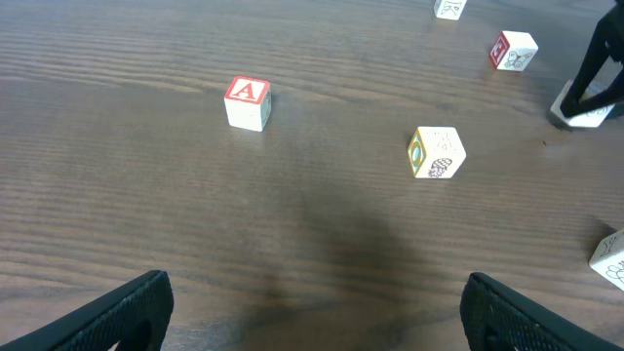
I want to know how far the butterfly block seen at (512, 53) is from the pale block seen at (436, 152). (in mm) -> Best guess: 192 millimetres.
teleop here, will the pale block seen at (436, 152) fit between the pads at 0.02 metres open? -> no
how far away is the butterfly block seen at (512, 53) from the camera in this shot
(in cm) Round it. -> Depth: 33 centimetres.
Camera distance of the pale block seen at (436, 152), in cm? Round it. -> The pale block seen at (436, 152) sits about 23 centimetres away.
